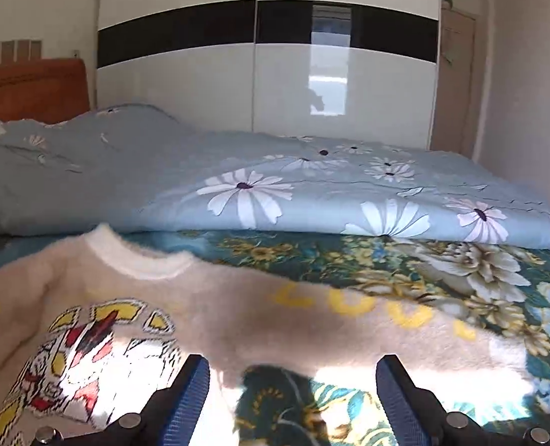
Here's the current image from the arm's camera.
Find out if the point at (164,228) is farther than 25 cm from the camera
yep
